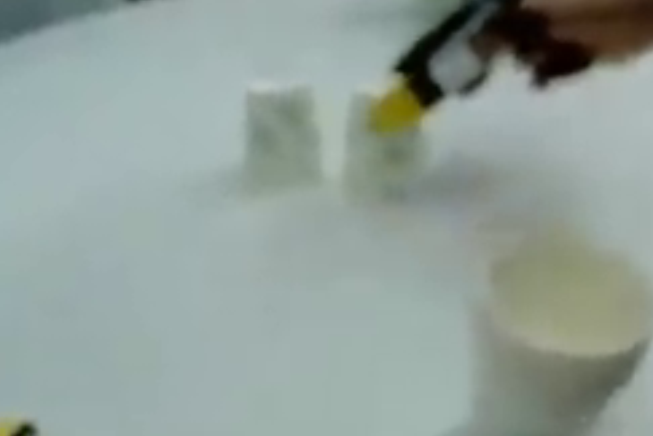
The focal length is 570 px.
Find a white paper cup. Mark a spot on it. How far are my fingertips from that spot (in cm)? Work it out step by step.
Where the fingertips would meet: pixel (338, 407), depth ≈ 12.4 cm
White paper cup: pixel (280, 122), depth ≈ 43.6 cm
Ahead = object depth − fingertip depth = 43.6 − 12.4 = 31.2 cm
Right of the fingertips ≈ -5.1 cm
Down from the fingertips ≈ -9.9 cm
Total distance = √(ahead² + right² + down²) = √(31.2² + (-5.1)² + (-9.9)²) = 33.1 cm
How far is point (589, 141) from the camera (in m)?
0.541
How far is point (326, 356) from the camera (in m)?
0.316
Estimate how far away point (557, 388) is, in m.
0.191
